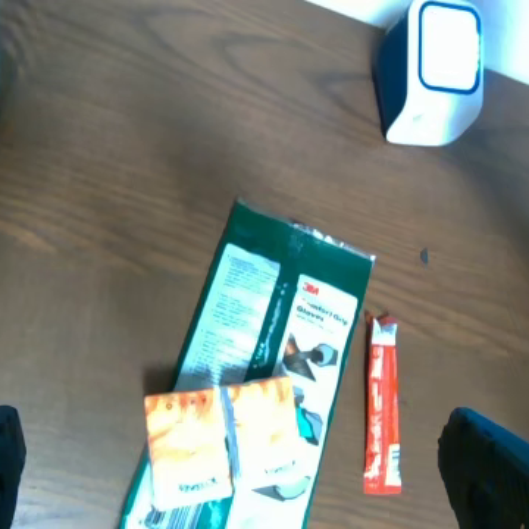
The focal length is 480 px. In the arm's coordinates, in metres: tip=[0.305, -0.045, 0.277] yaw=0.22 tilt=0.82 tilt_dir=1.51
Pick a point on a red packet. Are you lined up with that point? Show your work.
Red packet: pixel (382, 438)
Spot straight below the gripper: (117, 425)
Error right in the picture ~ 0.217 m
Error up in the picture ~ -0.009 m
Picture right, in the arm's axes = (cos(yaw), sin(yaw)) = (cos(0.22), sin(0.22)) = (0.976, 0.218)
Picture up, in the arm's axes = (-sin(yaw), cos(yaw)) = (-0.218, 0.976)
Move = error right * picture right + error up * picture up = 0.217 * (0.976, 0.218) + (-0.009) * (-0.218, 0.976) = (0.214, 0.039) m
Target = tip + move = (0.305, -0.045) + (0.214, 0.039) = (0.519, -0.006) m
Length of the move = sqrt(0.214**2 + 0.039**2) = 0.218 m
Lined up (within 0.02 m)? 0.218 >= 0.02, so no
